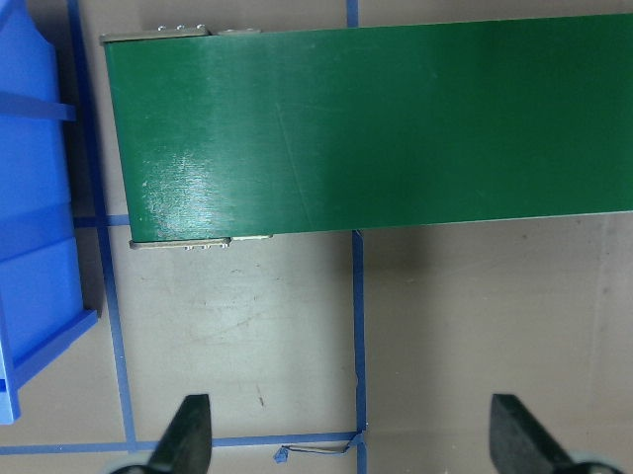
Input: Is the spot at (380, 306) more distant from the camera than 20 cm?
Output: yes
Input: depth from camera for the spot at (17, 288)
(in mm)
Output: 337
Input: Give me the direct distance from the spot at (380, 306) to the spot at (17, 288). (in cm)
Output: 30.7
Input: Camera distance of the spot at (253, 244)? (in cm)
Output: 43.8
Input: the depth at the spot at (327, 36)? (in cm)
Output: 33.7
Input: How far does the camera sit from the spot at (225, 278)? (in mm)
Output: 445
